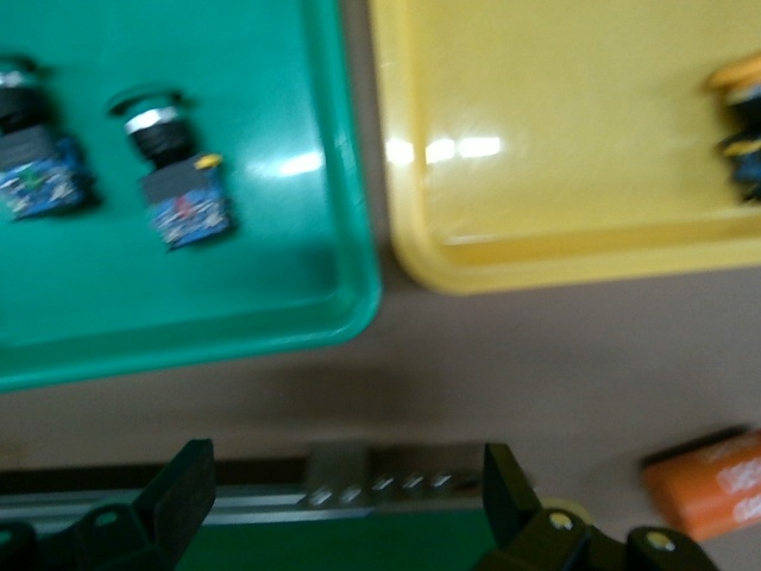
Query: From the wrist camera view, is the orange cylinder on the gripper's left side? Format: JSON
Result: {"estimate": false}
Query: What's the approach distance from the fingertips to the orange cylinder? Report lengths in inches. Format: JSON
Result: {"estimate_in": 3.7}
